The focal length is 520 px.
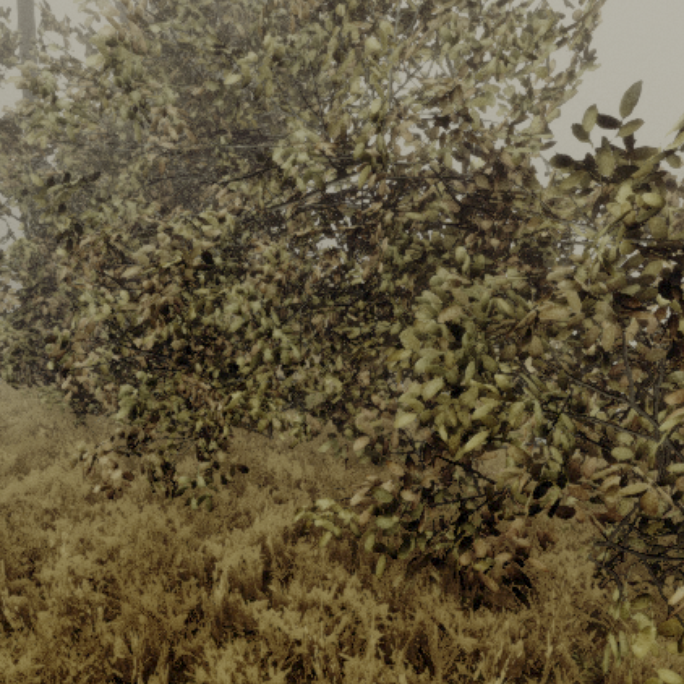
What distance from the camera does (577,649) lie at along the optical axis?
3299 mm

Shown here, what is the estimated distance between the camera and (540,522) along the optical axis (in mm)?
4299

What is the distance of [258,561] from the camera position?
4.06 m

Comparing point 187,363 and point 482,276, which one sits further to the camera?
point 187,363

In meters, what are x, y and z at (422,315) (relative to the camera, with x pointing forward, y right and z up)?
(3.67, 0.55, 0.16)

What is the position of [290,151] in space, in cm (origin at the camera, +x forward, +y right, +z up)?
(345, -34, 118)

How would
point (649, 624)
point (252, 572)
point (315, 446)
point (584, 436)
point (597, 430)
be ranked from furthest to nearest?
point (315, 446)
point (252, 572)
point (597, 430)
point (584, 436)
point (649, 624)

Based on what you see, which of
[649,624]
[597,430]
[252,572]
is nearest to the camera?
[649,624]

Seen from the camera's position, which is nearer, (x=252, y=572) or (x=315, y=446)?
(x=252, y=572)

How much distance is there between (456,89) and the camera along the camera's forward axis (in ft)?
10.3

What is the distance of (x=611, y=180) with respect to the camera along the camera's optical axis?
3.43 m

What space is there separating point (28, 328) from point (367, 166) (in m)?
5.69

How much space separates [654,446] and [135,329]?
3617 mm

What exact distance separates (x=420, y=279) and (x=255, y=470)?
2.86 meters

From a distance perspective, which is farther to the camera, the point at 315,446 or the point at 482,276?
the point at 315,446

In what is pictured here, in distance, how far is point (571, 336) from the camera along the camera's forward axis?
4.41 meters

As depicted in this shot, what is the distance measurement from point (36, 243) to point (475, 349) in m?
6.11

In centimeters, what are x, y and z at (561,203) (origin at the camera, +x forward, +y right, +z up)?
(416, 165, 101)

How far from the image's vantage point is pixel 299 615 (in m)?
3.46

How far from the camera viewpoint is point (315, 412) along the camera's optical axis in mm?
4762

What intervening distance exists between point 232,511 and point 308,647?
1916mm

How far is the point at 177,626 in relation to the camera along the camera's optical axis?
118 inches

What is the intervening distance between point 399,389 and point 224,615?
2563mm
